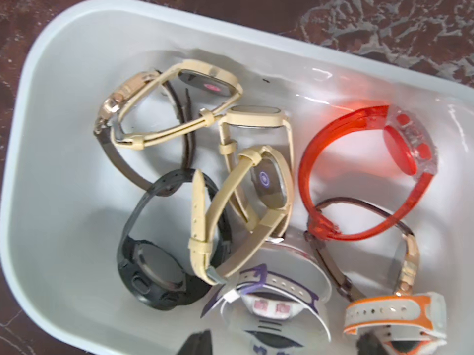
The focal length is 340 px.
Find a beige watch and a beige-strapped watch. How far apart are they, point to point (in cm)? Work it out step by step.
Beige watch: at (260, 159), depth ~ 18.8 cm
Beige-strapped watch: at (246, 116), depth ~ 17.9 cm
Difference across the image ~ 2.2 cm
Depth difference = 18.8 - 17.9 = 0.9 cm
Straight-line distance = sqrt(difference across the image**2 + depth difference**2) = sqrt(2.2**2 + 0.9**2) = 2.4 cm
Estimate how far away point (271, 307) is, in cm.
19.2
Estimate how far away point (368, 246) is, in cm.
21.3
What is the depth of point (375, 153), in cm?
20.7
